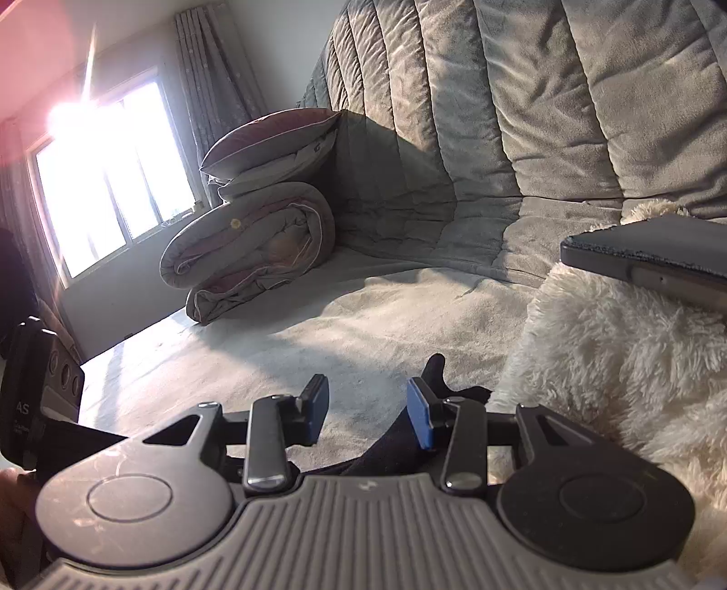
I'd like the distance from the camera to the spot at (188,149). 204.2 centimeters
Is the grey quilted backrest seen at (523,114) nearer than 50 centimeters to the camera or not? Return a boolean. true
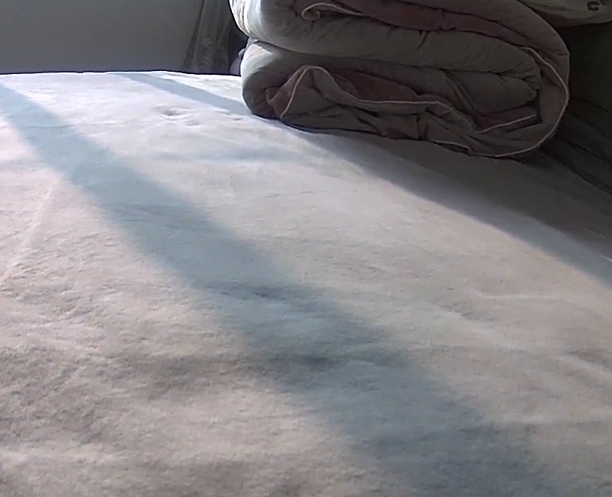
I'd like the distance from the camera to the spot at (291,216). 39.8 centimeters
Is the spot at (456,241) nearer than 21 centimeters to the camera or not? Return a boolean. false
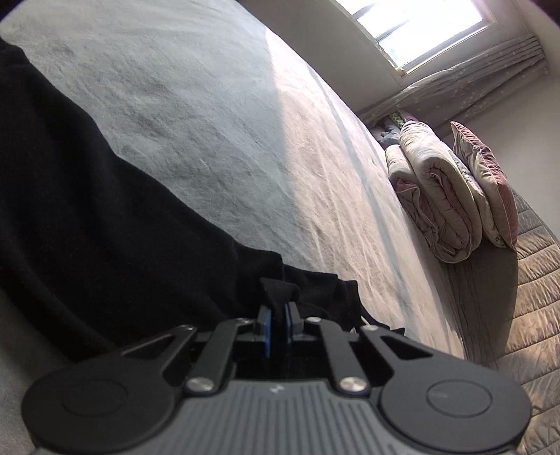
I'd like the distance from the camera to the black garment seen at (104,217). 11.8 centimeters
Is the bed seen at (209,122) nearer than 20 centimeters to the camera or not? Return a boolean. false
